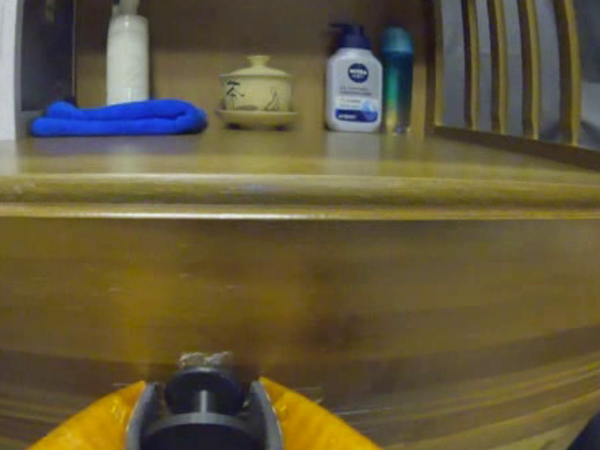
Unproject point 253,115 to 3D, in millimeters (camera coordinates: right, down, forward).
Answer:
(-41, -119, 405)

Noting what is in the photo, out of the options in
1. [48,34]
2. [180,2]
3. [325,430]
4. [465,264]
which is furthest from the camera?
[180,2]

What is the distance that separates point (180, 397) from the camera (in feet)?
0.411

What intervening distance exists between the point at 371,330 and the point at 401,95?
0.411 metres

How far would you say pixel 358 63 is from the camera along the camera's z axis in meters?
0.448

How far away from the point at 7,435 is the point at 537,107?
1.427 ft

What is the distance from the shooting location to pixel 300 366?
15.1cm

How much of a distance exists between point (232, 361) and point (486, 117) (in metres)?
0.378

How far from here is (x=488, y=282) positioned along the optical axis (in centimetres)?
15.8

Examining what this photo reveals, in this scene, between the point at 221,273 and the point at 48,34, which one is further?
the point at 48,34

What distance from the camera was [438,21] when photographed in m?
0.454

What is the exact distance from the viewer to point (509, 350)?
172mm

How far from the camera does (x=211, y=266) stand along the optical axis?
0.137 meters

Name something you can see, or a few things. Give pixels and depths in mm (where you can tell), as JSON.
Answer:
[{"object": "books", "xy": [2, 19], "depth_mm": 252}, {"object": "white pump bottle", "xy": [355, 80], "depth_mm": 455}, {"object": "drawer knob", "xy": [202, 424], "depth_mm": 103}, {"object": "bench", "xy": [213, 175]}]

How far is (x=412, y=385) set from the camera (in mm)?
164

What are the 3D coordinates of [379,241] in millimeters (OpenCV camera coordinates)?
(27, 7, 146)

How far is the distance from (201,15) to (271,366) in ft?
1.465

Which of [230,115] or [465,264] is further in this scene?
[230,115]
